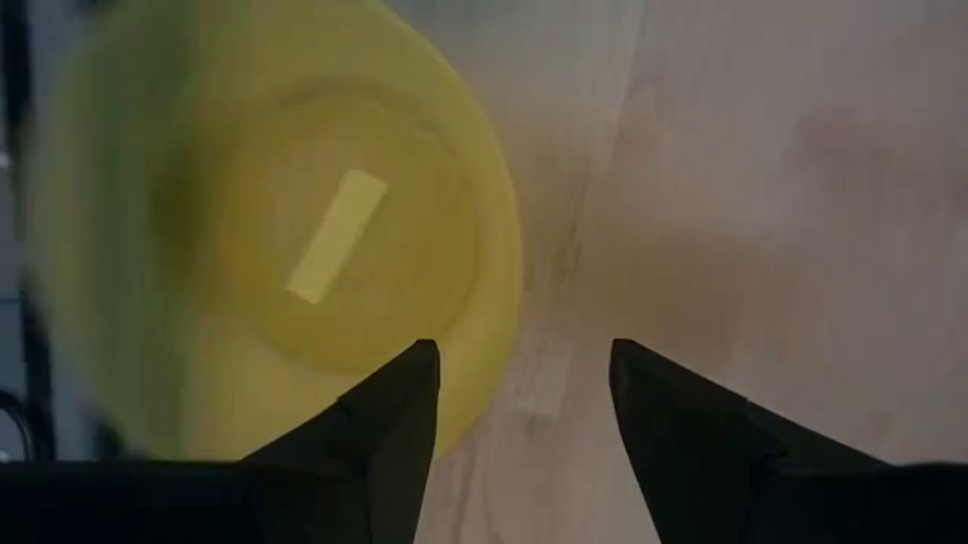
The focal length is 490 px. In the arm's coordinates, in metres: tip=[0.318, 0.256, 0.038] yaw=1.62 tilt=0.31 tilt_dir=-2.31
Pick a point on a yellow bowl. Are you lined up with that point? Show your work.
Yellow bowl: pixel (273, 241)
Spot straight below the gripper: (546, 332)
Error right in the picture ≈ -0.079 m
Error up in the picture ≈ 0.025 m
Picture right, in the arm's axes = (cos(yaw), sin(yaw)) = (cos(1.62), sin(1.62)) = (-0.049, 0.999)
Picture up, in the arm's axes = (-sin(yaw), cos(yaw)) = (-0.999, -0.049)
Move = error right × picture right + error up × picture up = -0.079 × (-0.049, 0.999) + 0.025 × (-0.999, -0.049) = (-0.021, -0.080) m
Goal = tip + move = (0.318, 0.256) + (-0.021, -0.080) = (0.297, 0.176) m
Distance to move = √((-0.021)² + (-0.080)²) = 0.083 m
Lined up (within 0.02 m)? 0.083 ≥ 0.02, so no
